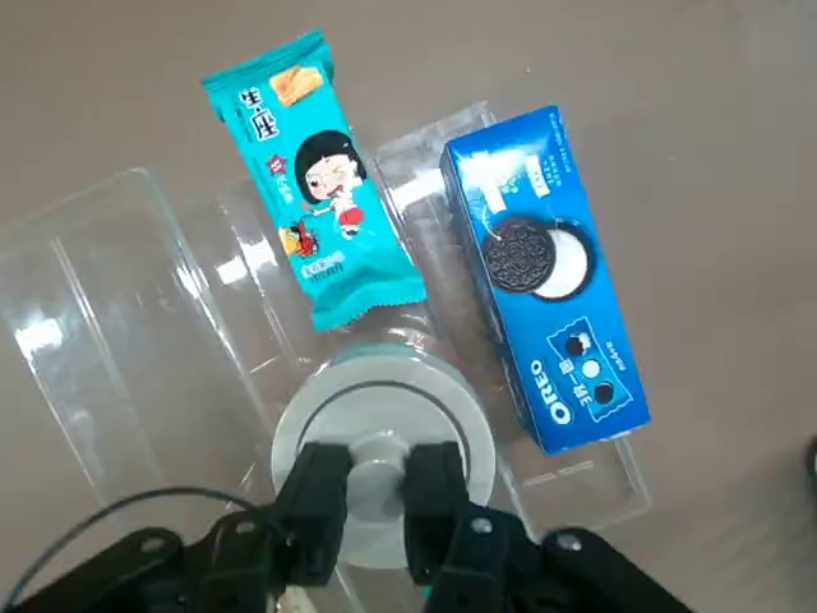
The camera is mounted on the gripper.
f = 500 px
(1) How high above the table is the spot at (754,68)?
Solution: 0.0 centimetres
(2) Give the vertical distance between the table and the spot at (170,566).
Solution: 24.9 centimetres
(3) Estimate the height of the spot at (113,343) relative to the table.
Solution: 0.0 centimetres
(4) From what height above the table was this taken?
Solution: 33.9 centimetres
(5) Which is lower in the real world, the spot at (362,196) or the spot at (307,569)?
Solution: The spot at (362,196)
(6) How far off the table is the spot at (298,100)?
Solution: 12.4 centimetres
